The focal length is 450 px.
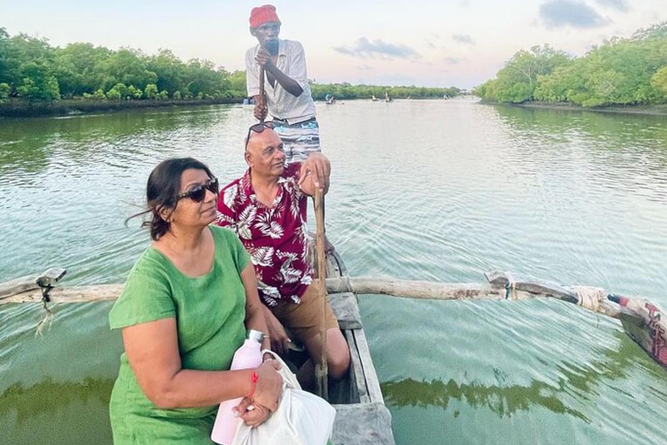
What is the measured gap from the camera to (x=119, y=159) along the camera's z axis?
46.8ft

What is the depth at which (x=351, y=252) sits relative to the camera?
21.0 ft

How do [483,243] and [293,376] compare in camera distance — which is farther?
[483,243]

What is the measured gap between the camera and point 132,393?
1751 millimetres

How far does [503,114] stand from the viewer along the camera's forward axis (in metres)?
43.4

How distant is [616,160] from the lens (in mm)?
14106

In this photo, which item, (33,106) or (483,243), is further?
(33,106)

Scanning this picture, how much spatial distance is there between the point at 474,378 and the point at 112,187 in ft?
30.7

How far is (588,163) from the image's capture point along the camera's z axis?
13.8 m

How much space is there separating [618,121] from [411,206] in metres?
28.3

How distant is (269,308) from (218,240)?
1.12m

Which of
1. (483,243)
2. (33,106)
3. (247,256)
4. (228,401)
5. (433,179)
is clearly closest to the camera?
(228,401)

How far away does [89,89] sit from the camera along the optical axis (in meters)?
47.4

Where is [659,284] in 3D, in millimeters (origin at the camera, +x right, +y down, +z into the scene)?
(3823, 729, 5318)

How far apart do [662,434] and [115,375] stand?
4.16 m

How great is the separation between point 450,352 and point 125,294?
3.27 meters

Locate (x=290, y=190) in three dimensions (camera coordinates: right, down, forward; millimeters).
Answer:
(-279, -205, 2941)

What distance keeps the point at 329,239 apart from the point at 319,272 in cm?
431

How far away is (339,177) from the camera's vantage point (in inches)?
452

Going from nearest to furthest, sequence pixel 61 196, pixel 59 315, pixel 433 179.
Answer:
pixel 59 315 < pixel 61 196 < pixel 433 179

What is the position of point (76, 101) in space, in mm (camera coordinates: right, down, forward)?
(-21691, -10236, 38262)

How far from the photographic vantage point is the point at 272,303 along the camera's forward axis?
3054 mm

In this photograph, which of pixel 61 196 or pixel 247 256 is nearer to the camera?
pixel 247 256
